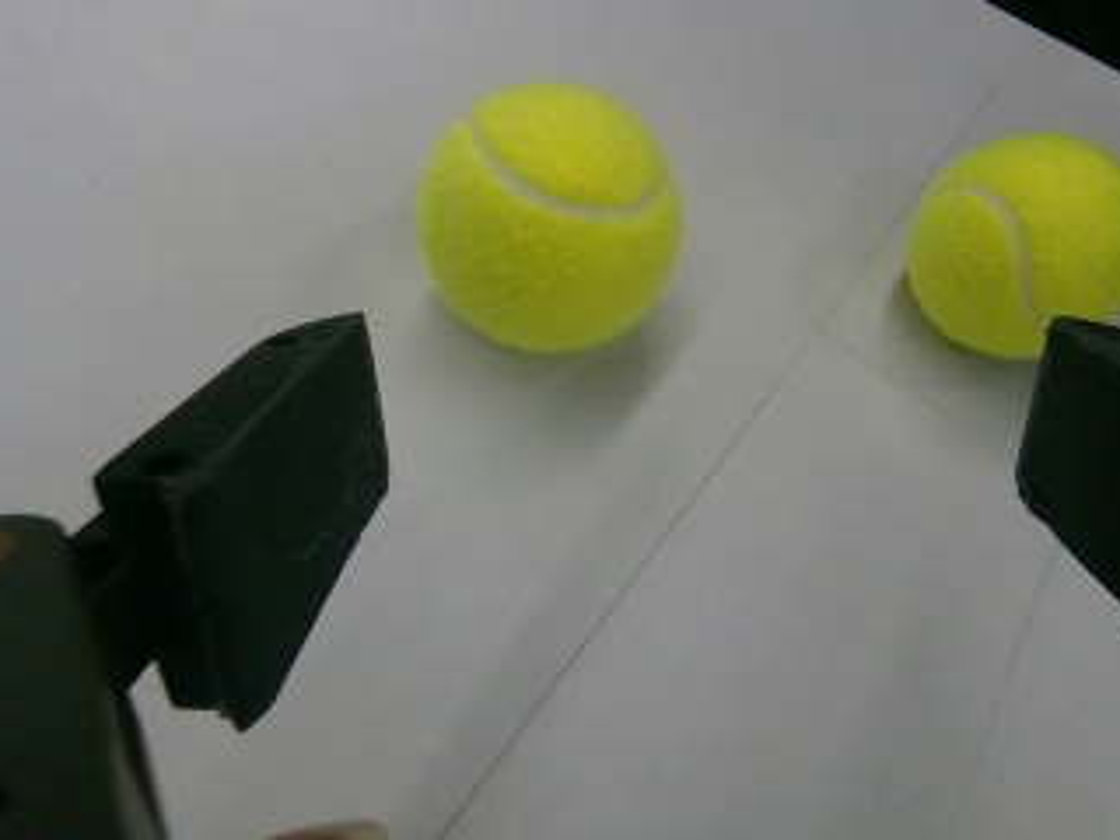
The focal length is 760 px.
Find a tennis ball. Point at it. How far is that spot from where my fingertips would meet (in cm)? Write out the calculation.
Where the fingertips would meet: pixel (687, 387), depth ≈ 10.8 cm
Tennis ball: pixel (547, 194), depth ≈ 16.5 cm
Ahead = object depth - fingertip depth = 16.5 - 10.8 = 5.7 cm
Right of the fingertips ≈ -2.8 cm
Down from the fingertips ≈ -4.4 cm
Total distance = √(ahead² + right² + down²) = √(5.7² + (-2.8)² + (-4.4)²) = 7.7 cm
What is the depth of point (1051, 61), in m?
0.36
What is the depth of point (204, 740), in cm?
15.1
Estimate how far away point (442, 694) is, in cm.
16.5
